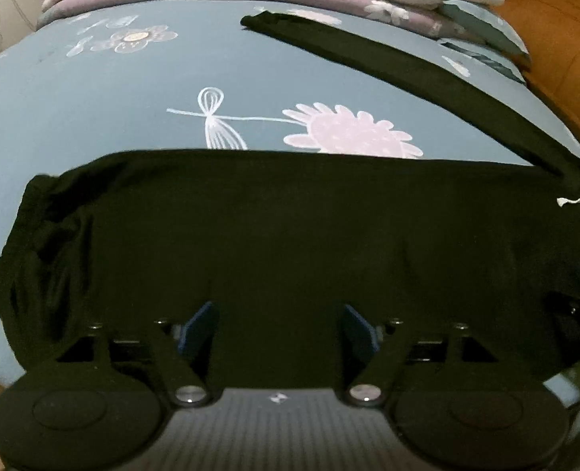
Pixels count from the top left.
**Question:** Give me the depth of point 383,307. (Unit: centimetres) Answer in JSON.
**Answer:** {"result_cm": 16.4}

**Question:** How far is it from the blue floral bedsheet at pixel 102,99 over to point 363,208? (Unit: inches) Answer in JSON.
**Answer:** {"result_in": 11.8}

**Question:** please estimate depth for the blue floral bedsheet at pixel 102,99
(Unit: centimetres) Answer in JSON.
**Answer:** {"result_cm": 26.1}

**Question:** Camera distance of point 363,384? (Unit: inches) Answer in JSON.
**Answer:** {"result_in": 2.5}

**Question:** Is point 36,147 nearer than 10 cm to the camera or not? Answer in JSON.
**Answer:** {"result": false}

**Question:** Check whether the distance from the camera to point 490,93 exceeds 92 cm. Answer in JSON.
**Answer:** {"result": false}

